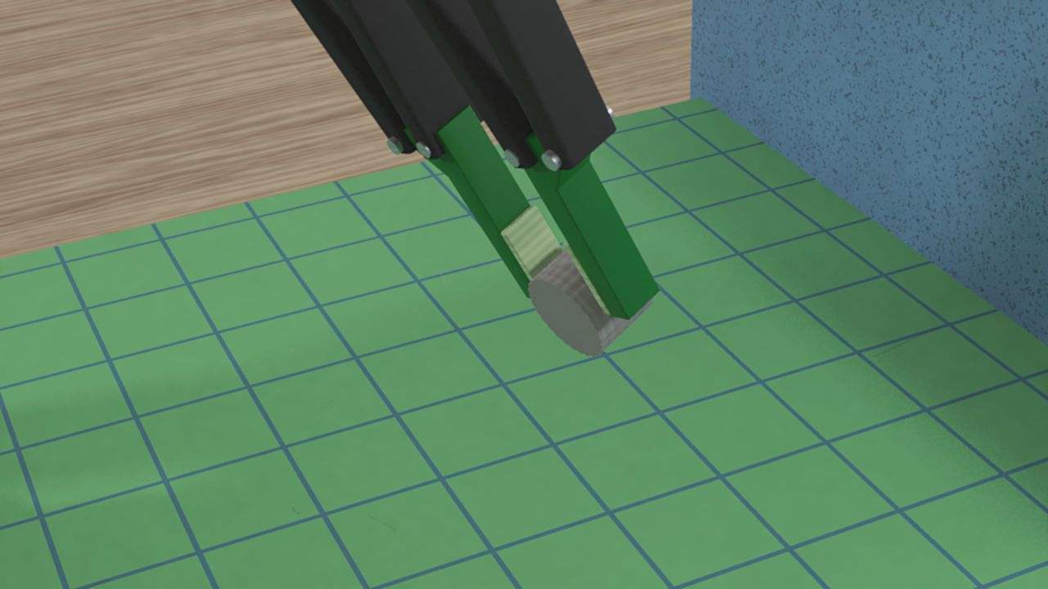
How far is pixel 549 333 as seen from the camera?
0.688 m

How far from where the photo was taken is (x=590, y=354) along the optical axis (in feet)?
1.333

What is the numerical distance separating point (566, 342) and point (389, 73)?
0.080 metres

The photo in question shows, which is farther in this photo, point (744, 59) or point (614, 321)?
point (744, 59)

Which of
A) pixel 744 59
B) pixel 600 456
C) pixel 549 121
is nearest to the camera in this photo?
pixel 549 121

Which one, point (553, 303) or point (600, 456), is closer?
point (553, 303)

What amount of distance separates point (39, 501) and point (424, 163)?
29.4 cm

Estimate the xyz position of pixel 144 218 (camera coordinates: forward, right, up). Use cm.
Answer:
(252.2, -57.5, 11.5)

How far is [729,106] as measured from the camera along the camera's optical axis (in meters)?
0.859

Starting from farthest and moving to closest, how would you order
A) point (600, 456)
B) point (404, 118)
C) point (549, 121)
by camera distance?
point (600, 456)
point (404, 118)
point (549, 121)

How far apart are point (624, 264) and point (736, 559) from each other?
0.689 feet

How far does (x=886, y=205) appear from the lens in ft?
2.461

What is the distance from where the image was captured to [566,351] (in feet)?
2.219

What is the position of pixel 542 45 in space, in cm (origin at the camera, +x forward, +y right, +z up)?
(34.0, 0.4, 5.1)

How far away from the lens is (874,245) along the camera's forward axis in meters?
0.743

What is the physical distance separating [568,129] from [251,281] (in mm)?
406

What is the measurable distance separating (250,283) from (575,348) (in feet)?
1.140

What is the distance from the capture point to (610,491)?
0.597m

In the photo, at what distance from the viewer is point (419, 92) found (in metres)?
0.391

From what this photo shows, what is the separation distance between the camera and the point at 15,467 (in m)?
0.620

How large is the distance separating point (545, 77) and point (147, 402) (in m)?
0.358

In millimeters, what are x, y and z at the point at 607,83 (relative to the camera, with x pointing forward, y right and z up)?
(2898, 146, 367)

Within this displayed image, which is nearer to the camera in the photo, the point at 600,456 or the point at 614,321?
the point at 614,321
